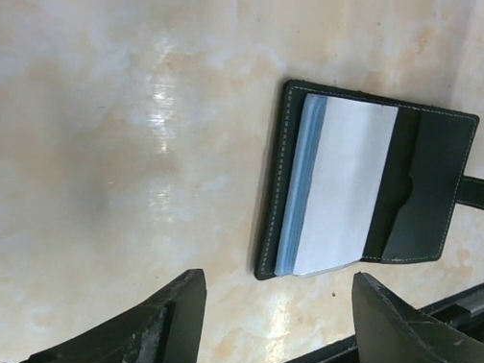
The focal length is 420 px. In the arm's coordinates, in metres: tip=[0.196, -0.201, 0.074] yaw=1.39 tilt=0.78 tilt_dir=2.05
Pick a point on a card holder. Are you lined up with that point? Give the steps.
Card holder: at (425, 183)
Spot straight below the gripper: (193, 227)
Error right in the image ~ 0.160 m
Error up in the image ~ -0.005 m, after correcting for the viewing angle (in raw pixels, the point is above the landing spot)
Image right, in the arm's axes = (cos(yaw), sin(yaw)) = (cos(1.39), sin(1.39)) = (0.180, 0.984)
Image up, in the arm's axes = (-sin(yaw), cos(yaw)) = (-0.984, 0.180)
Move = error right * image right + error up * image up = 0.160 * (0.180, 0.984) + (-0.005) * (-0.984, 0.180) = (0.034, 0.157) m
Goal = tip + move = (0.196, -0.201) + (0.034, 0.157) = (0.230, -0.044) m
Length of the move = sqrt(0.034**2 + 0.157**2) = 0.161 m
Lined up (within 0.02 m)? 0.161 >= 0.02, so no
